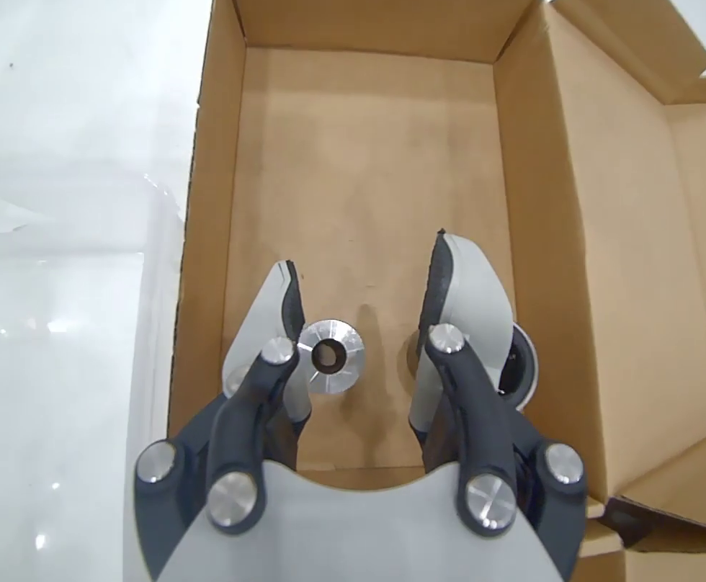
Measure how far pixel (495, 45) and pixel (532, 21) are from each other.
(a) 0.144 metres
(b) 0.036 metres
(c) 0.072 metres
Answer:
(b)
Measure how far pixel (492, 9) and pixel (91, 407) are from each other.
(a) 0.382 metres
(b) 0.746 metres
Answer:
(a)
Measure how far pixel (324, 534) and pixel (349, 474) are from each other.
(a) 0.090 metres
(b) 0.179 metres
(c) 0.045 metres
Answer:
(b)
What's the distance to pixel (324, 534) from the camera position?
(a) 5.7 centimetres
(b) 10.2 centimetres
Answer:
(a)
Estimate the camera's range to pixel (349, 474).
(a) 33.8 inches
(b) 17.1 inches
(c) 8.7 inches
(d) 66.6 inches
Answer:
(c)
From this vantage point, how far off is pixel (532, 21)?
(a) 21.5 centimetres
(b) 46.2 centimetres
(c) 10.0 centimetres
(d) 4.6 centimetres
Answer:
(a)
